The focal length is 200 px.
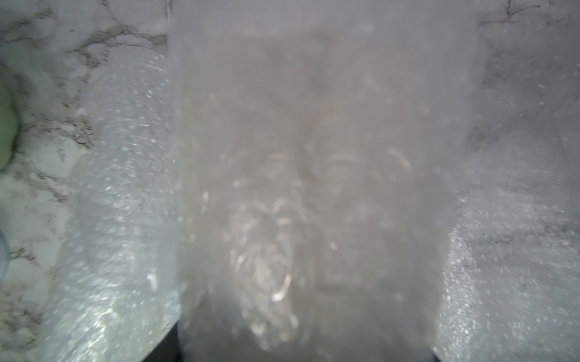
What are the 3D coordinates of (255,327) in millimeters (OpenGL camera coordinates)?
(-22, -116, -167)

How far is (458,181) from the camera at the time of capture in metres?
0.21

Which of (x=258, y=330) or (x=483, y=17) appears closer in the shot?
(x=258, y=330)

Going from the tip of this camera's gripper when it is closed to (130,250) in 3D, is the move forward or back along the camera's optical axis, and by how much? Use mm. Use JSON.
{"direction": "forward", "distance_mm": 72}

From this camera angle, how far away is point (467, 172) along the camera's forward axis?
0.21 m

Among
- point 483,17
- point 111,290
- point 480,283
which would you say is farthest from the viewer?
point 483,17

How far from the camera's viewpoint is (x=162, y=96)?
190 mm

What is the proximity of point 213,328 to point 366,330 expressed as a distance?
134 millimetres

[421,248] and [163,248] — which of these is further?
[421,248]

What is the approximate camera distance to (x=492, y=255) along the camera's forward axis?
0.649 ft

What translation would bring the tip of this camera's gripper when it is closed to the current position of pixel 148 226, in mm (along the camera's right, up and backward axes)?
(-113, 11, -76)

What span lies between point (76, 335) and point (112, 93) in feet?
0.61

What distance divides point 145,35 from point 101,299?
11.54 inches

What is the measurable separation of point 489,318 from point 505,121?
18.2cm

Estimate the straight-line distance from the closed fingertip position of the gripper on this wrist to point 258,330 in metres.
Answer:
0.10

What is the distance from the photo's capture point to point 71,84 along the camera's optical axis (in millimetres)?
282

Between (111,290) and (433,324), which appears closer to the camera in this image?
(111,290)

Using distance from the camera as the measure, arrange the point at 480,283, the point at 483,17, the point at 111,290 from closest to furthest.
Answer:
the point at 111,290
the point at 480,283
the point at 483,17

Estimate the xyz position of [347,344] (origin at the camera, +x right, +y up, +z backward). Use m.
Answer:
(0.020, -0.047, -0.060)

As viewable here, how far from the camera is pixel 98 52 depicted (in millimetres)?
281

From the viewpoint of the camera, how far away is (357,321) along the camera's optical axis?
18.6cm

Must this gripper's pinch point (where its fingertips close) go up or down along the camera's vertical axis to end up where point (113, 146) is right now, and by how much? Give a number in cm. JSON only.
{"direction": "up", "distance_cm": 7.4}

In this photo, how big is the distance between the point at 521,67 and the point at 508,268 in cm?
19.1

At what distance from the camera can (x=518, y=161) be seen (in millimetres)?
202

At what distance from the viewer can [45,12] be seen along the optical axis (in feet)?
0.98

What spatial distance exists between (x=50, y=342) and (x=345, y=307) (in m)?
0.24

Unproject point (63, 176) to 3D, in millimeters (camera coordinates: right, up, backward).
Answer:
(-294, -2, -273)
